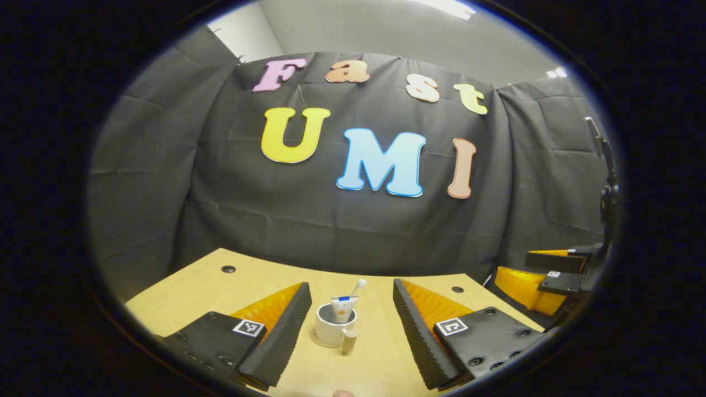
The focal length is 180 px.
Tell me the distance from the viewpoint to pixel 445,97.
Options: 7632 millimeters | 3721 millimeters | 885 millimeters | 1814 millimeters
885 millimeters
From this vantage point, how far off is pixel 307,180?
Options: 876 millimeters | 1376 millimeters
876 millimeters
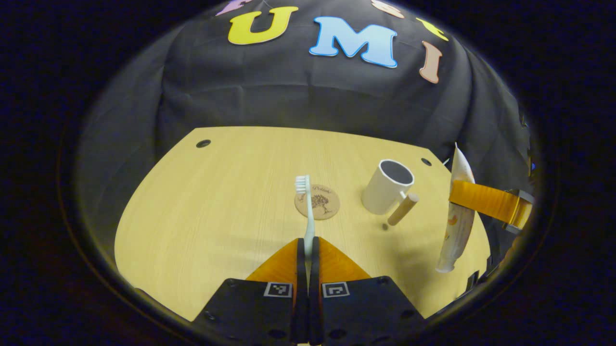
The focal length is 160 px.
Tell me the distance from the viewpoint to pixel 231,268.
Options: 398 millimeters | 185 millimeters | 40 millimeters | 86 millimeters
185 millimeters
From this vantage point, how far off is pixel 307,126?
Options: 1370 millimeters | 775 millimeters
775 millimeters
